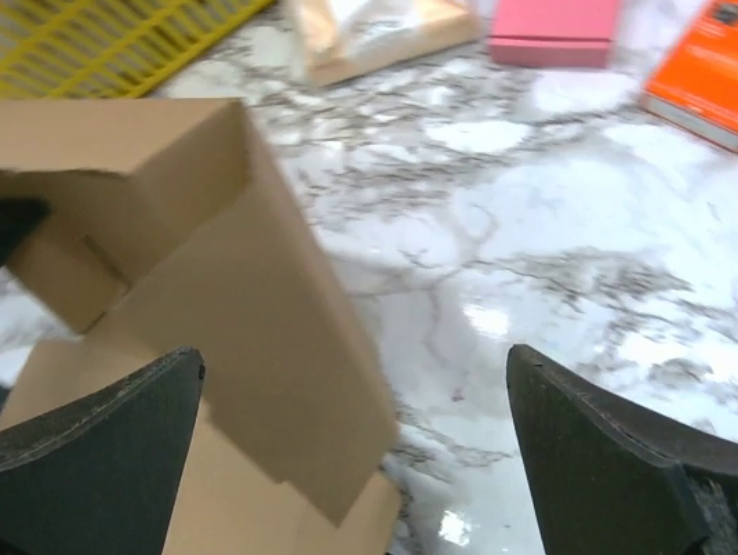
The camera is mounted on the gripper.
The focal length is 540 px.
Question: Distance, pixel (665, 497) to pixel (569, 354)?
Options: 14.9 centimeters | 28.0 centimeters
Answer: 28.0 centimeters

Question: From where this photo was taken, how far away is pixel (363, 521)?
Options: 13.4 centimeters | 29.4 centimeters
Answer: 29.4 centimeters

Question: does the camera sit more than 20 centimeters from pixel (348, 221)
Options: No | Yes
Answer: Yes

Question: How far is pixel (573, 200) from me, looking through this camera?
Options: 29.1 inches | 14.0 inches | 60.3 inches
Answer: 14.0 inches

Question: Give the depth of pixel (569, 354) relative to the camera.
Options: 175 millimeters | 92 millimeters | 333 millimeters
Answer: 333 millimeters

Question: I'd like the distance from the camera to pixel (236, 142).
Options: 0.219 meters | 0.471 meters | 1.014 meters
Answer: 0.219 meters

